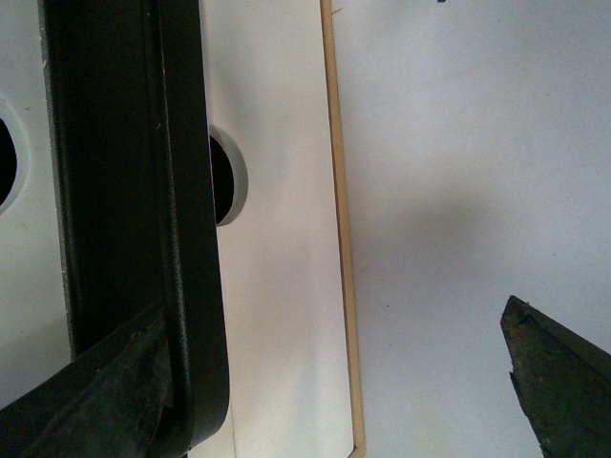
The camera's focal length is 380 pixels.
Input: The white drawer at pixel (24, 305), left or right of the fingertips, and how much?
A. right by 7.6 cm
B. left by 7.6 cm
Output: B.
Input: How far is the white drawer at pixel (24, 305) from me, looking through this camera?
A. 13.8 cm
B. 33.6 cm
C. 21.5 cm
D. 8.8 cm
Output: D.
